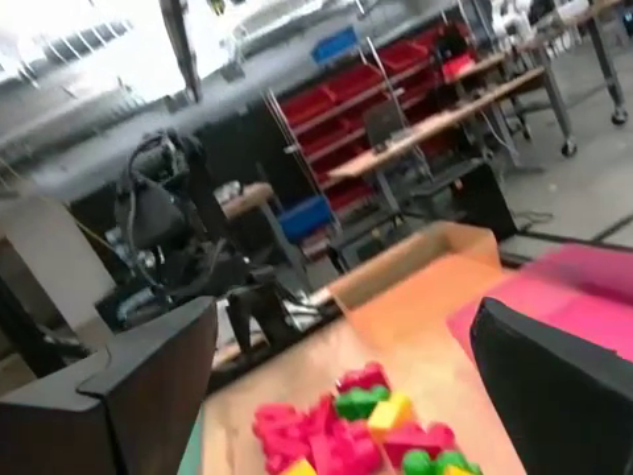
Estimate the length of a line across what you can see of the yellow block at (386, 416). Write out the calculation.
Physical span: about 5.5 cm
Endpoints: (369, 428), (409, 401)
Span in pixels = sqrt((409 - 369)^2 + (428 - 401)^2) = 48 px
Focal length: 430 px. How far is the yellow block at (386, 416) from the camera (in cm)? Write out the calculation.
Depth = focal length * physical span / span in pixels = 430 * 5.5 / 48 = 49.3 cm
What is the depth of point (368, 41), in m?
4.707
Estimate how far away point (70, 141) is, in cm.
462.2
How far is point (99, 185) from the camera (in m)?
4.697
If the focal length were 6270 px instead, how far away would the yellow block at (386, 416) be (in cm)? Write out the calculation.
Depth = focal length * physical span / span in pixels = 6270 * 5.5 / 48 = 718.4 cm
